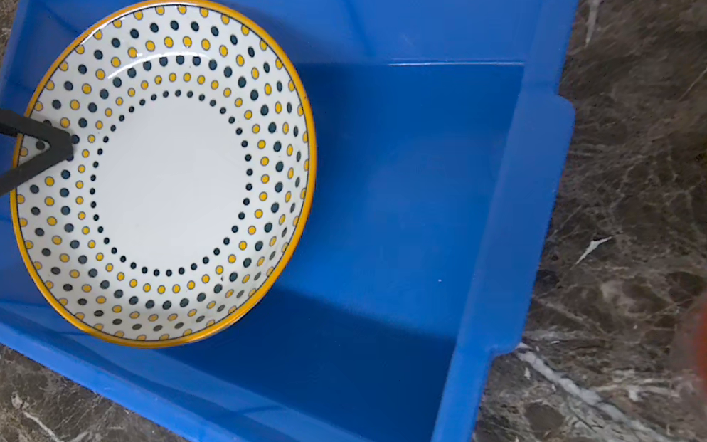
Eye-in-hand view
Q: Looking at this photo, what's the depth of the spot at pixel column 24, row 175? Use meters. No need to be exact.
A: about 0.28 m
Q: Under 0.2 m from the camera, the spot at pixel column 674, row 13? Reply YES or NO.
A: NO
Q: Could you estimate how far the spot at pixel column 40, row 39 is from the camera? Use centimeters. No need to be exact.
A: about 34 cm
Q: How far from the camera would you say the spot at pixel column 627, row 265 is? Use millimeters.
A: about 272 mm
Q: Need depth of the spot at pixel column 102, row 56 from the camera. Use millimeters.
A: about 307 mm
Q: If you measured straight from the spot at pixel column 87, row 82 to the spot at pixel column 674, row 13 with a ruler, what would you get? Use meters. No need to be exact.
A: about 0.34 m
